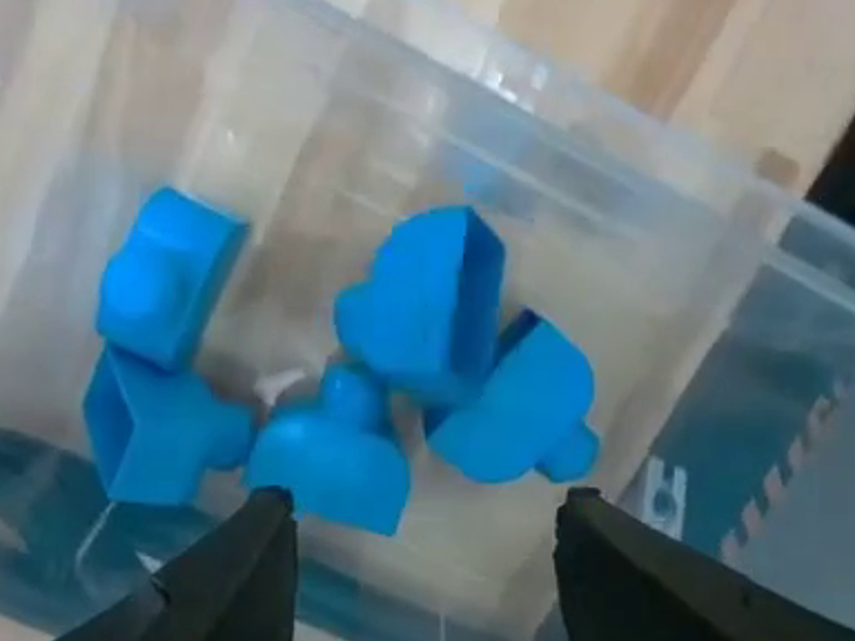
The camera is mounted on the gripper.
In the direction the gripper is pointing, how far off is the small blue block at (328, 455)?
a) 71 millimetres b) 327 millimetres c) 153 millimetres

c

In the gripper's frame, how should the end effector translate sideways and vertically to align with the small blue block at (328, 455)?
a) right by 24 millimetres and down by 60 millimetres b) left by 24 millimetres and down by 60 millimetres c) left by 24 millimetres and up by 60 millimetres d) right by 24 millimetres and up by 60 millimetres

b

